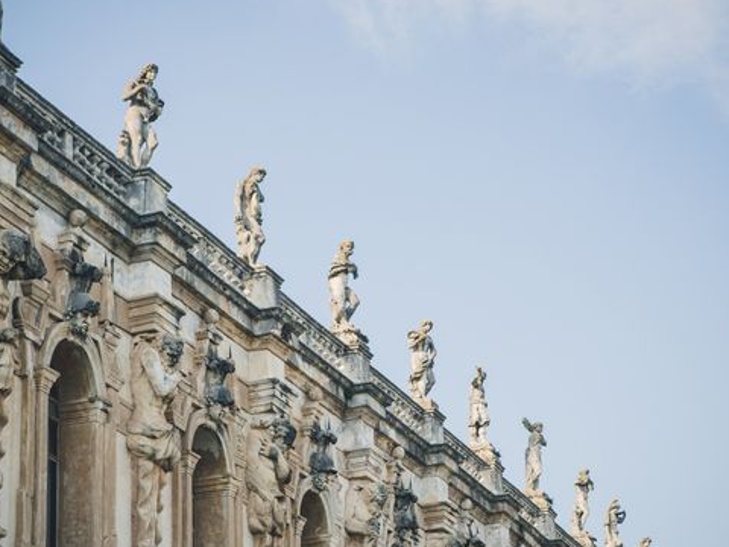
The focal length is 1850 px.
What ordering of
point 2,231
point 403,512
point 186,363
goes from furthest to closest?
1. point 403,512
2. point 186,363
3. point 2,231

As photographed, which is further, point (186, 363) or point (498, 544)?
point (498, 544)

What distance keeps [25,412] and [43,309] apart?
164 centimetres

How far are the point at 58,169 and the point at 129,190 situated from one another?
8.23 ft

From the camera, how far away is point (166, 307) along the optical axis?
28372 millimetres

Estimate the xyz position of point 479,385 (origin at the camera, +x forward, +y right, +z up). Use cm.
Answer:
(4502, 280, -272)

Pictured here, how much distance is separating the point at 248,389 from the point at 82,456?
18.6ft

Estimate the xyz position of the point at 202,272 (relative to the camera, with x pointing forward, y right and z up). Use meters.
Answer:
(30.27, -2.65, 0.01)

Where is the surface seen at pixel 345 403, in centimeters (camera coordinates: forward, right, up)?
(3541, -36, -249)

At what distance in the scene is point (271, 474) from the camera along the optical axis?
102ft

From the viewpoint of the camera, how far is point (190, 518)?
2869cm

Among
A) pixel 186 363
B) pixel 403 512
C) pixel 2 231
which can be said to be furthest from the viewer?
pixel 403 512

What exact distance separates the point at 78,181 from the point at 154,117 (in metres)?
3.38

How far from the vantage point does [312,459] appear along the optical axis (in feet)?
109

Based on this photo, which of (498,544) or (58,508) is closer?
(58,508)

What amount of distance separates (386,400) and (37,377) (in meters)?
12.5

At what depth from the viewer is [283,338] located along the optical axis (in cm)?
3239

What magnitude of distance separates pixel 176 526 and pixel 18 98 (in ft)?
23.6

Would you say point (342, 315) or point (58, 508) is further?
point (342, 315)

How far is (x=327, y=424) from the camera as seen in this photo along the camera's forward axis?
1358 inches

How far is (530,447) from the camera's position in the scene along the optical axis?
4925 centimetres

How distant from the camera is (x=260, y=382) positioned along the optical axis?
104ft

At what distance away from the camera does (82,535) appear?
26.0m
